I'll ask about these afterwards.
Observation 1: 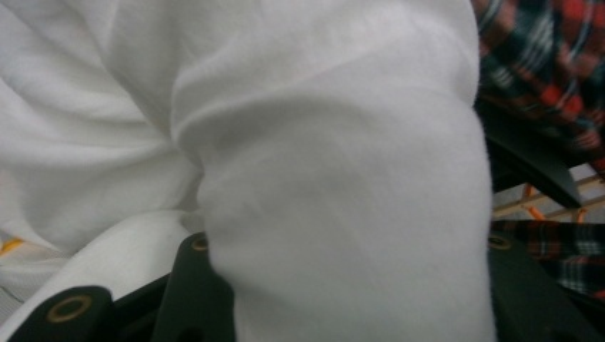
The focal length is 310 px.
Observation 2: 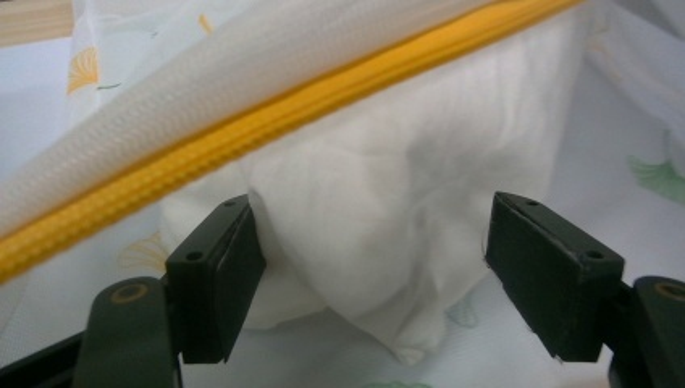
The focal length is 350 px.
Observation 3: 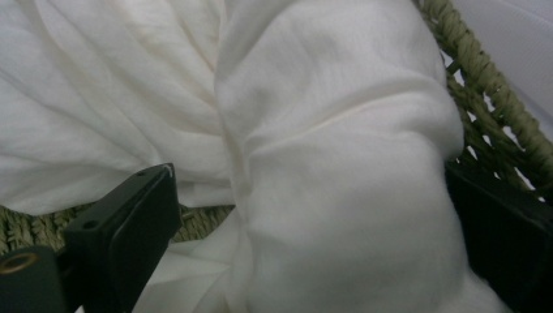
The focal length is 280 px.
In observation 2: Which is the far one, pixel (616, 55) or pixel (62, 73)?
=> pixel (616, 55)
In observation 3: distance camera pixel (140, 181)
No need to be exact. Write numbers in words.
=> eight centimetres
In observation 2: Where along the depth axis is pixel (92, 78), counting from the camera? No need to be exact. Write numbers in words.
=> eighteen centimetres
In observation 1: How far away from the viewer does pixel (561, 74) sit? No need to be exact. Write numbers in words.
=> twenty-three centimetres
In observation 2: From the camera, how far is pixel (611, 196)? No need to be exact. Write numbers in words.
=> nineteen centimetres
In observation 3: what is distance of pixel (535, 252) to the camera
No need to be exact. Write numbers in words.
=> six centimetres
